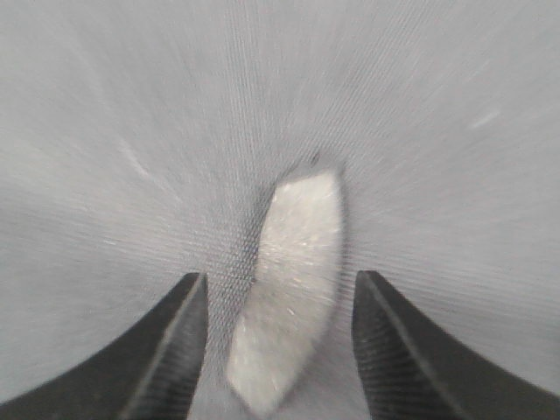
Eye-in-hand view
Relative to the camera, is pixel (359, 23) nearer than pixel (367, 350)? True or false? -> false
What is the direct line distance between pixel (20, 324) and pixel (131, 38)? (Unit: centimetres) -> approximately 15 centimetres
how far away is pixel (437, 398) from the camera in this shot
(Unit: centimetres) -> approximately 7 centimetres
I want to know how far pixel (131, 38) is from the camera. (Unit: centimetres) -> approximately 20 centimetres
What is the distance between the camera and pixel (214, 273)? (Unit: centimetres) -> approximately 20 centimetres
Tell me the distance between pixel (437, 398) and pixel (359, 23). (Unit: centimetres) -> approximately 16 centimetres
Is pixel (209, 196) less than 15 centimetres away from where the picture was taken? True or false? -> false
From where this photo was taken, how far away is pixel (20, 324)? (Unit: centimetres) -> approximately 21 centimetres
